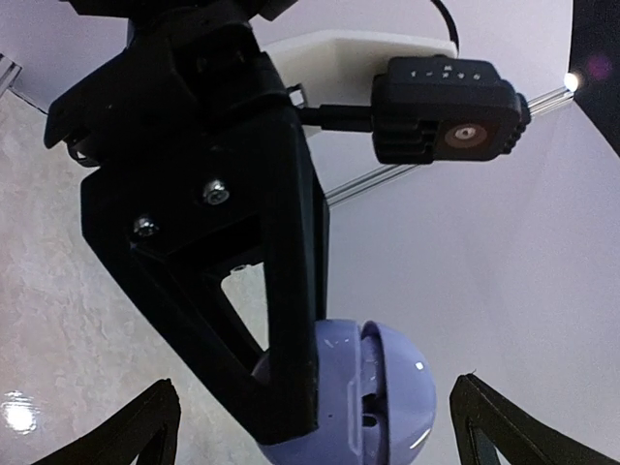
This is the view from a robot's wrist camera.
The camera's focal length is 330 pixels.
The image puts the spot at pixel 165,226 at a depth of 3 inches.
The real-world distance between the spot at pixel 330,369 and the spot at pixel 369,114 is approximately 3 inches.
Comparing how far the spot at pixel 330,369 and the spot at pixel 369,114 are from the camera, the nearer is the spot at pixel 330,369.
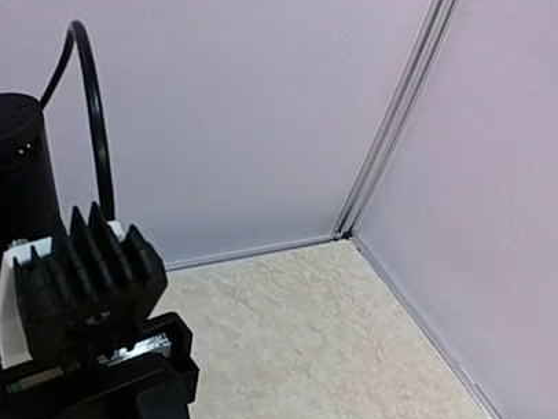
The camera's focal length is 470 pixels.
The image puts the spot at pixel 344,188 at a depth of 36 inches.
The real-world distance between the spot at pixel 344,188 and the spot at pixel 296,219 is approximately 4 inches.
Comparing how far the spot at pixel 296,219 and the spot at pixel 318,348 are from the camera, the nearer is the spot at pixel 318,348.
